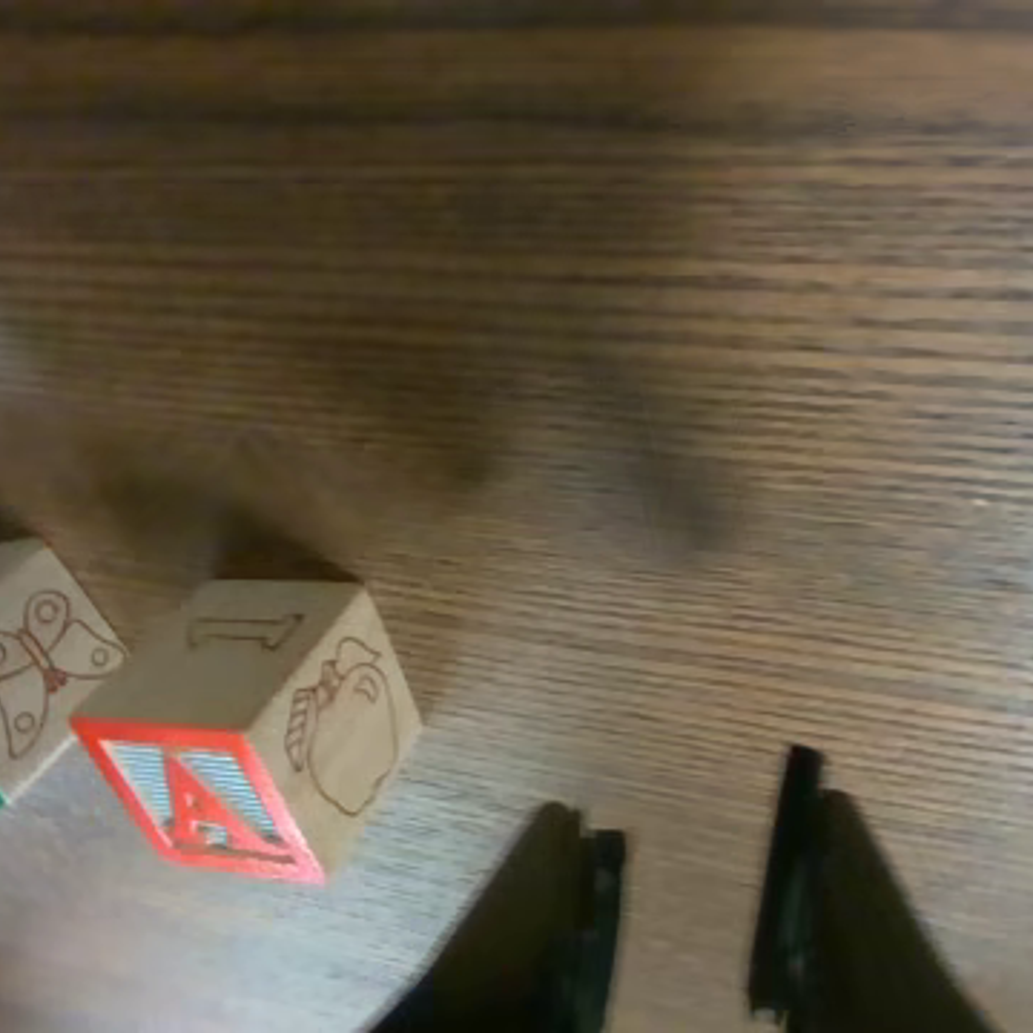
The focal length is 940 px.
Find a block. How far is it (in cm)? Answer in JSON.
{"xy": [248, 730], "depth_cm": 11.4}
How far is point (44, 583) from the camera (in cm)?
15.1
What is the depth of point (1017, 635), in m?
0.111
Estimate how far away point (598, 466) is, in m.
0.114
